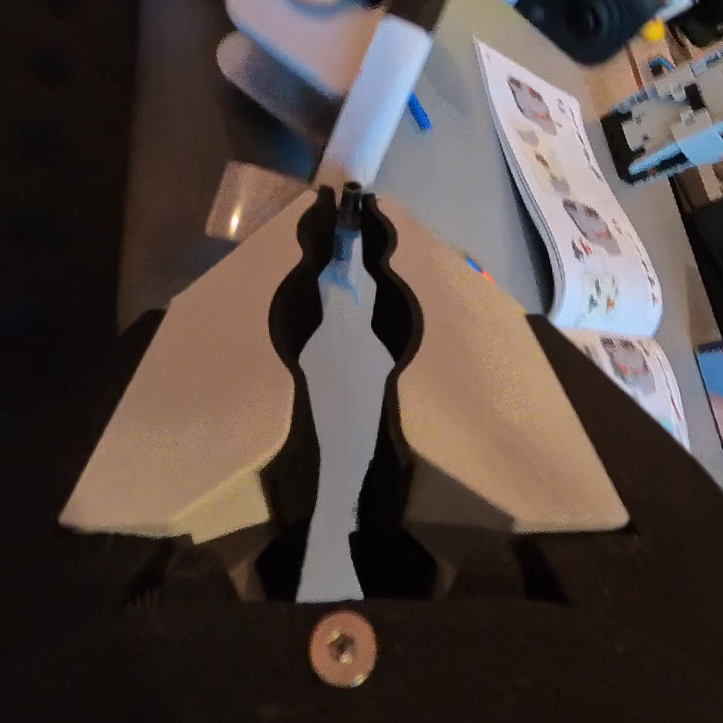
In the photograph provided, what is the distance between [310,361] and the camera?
0.188 m

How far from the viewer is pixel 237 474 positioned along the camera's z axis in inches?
2.87

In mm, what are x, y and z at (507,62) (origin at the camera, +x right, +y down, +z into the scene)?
(95, -195, 341)

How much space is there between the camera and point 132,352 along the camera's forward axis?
3.47 inches

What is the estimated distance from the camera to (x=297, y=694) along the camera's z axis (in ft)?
0.177

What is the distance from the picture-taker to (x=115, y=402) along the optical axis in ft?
0.265

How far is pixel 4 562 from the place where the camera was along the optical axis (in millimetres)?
65

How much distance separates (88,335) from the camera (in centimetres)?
12.5

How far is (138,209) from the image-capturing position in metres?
0.156

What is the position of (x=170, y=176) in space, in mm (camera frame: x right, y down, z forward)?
(-58, -57, 165)

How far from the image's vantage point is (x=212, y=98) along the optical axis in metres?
0.180

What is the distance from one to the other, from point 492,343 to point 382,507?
113 millimetres

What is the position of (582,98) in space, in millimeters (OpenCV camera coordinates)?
(174, -209, 421)
